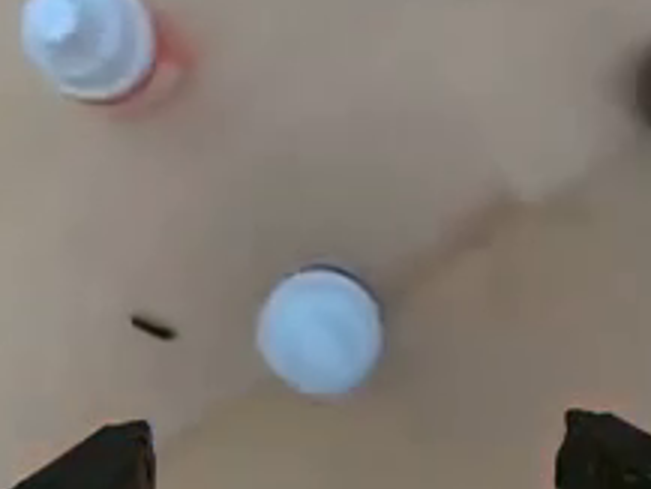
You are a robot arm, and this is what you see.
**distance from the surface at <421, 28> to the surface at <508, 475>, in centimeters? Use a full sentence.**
Taking depth into account, the surface at <421, 28> and the surface at <508, 475> are 8.1 cm apart.

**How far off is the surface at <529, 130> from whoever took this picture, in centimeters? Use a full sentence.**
From where the picture was taken, the surface at <529, 130> is about 17.3 cm away.

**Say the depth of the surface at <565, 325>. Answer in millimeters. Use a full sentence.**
Measured from the camera, the surface at <565, 325> is 175 mm away.

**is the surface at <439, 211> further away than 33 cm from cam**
nope

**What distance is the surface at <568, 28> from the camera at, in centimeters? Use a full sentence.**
The surface at <568, 28> has a depth from the camera of 17.2 cm.

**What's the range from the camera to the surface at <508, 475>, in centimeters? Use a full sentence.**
The camera sees the surface at <508, 475> at a depth of 17.7 cm.

